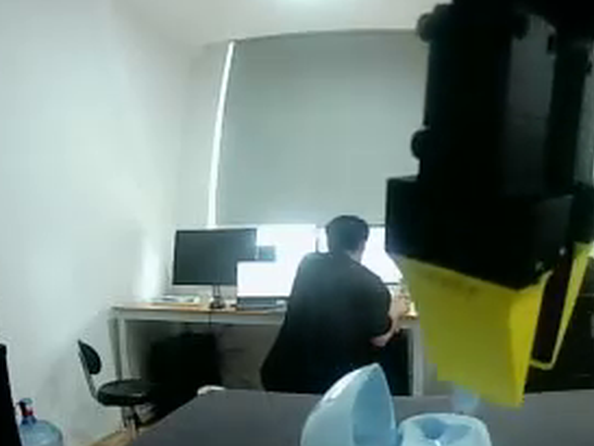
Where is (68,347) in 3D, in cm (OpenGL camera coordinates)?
(-121.0, -54.5, -208.4)

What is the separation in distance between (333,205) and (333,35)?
1.176 metres

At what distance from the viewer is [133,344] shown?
2540 mm

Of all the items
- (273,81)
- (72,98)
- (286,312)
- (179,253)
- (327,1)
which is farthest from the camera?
(273,81)

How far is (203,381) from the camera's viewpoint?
2.738m

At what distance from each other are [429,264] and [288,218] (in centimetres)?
282.8

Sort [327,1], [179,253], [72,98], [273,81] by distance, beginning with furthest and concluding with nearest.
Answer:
[273,81] > [179,253] > [327,1] > [72,98]

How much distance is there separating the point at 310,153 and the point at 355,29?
0.912m

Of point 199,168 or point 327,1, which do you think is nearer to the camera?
point 327,1

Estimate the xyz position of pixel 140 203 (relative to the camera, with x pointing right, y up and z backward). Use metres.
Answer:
(-0.973, 0.147, -2.711)

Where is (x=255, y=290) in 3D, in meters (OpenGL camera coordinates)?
(-0.226, -0.349, -2.433)

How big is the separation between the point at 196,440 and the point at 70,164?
6.744ft

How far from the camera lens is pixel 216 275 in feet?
8.963

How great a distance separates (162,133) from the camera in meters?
2.895

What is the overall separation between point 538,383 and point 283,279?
1.396 metres

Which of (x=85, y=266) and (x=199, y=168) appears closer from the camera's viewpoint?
(x=85, y=266)

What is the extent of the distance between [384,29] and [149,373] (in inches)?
103.59

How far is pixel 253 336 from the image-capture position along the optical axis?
280.5 centimetres

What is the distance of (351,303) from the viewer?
182.4 cm

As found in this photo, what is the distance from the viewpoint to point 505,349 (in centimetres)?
7.0

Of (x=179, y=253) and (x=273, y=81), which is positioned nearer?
(x=179, y=253)

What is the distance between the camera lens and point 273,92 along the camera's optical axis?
3.016 metres

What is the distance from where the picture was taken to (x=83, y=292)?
2232mm
